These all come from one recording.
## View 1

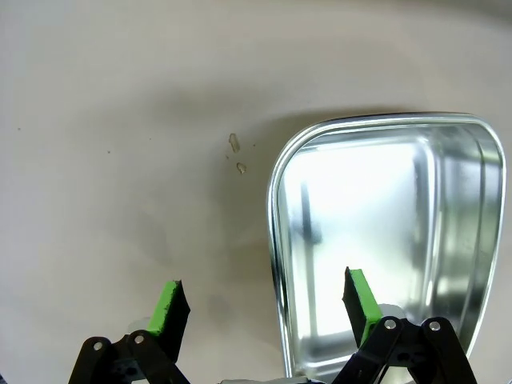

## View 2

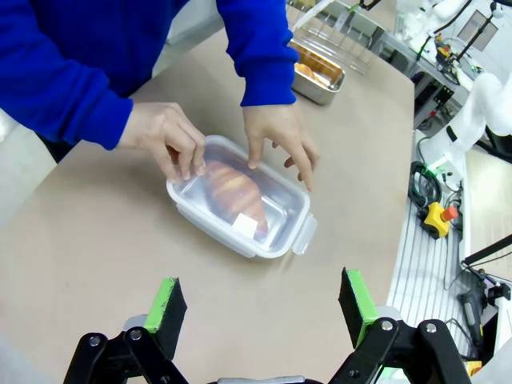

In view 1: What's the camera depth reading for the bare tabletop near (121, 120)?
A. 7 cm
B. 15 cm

B.

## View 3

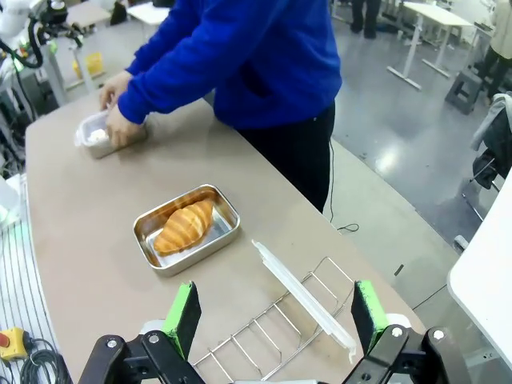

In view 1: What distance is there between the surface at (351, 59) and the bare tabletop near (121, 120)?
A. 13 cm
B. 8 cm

A.

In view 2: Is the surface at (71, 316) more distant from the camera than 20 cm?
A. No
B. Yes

B.

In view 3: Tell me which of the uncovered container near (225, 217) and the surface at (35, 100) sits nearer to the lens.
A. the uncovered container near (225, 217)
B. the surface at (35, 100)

A.

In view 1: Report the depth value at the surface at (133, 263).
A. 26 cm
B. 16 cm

B.

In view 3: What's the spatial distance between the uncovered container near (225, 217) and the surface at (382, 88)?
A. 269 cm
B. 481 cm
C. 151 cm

A.

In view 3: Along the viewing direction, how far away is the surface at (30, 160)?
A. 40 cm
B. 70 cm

B.

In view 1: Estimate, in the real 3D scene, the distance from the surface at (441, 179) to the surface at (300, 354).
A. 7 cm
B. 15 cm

B.

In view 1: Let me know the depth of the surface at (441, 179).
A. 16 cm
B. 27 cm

A.

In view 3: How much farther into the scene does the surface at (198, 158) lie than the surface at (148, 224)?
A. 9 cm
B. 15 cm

B.

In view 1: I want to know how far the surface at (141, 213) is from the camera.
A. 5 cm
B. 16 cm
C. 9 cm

B.

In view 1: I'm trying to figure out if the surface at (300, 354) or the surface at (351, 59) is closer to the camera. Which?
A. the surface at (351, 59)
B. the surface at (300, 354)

A.

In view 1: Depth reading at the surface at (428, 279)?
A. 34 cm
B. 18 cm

B.

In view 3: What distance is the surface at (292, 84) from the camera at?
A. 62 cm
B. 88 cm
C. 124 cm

A.

